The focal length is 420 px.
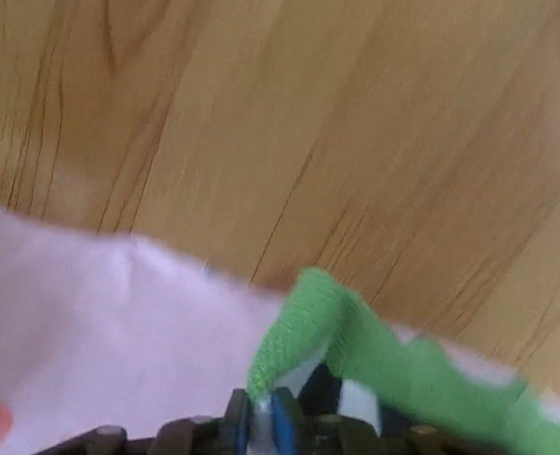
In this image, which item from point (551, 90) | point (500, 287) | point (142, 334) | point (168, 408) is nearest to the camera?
point (168, 408)

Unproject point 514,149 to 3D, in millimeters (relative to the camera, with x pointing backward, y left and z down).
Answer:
(-244, -151, -56)

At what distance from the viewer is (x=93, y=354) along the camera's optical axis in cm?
17.2

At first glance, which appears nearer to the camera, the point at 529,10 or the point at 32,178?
the point at 529,10

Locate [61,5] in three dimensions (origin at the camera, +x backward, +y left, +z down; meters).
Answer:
(-0.197, 0.121, -0.134)

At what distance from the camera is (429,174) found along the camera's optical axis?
255 mm

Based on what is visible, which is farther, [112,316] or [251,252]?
[251,252]

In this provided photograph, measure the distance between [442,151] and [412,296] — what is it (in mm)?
109

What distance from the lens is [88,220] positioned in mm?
255

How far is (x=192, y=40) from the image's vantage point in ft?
0.71

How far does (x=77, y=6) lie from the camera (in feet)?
0.65

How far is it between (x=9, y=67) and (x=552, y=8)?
0.33 metres

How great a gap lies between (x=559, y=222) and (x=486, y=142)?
0.09 m

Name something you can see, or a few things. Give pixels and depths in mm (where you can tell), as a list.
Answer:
- small garment (427, 388)
- wood floor (313, 81): 229 mm
- pink sheet (97, 320): 191 mm

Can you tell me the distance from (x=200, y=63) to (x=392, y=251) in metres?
0.17

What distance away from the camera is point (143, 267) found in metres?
0.24

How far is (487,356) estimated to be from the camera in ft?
1.07

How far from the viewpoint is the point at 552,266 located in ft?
0.94
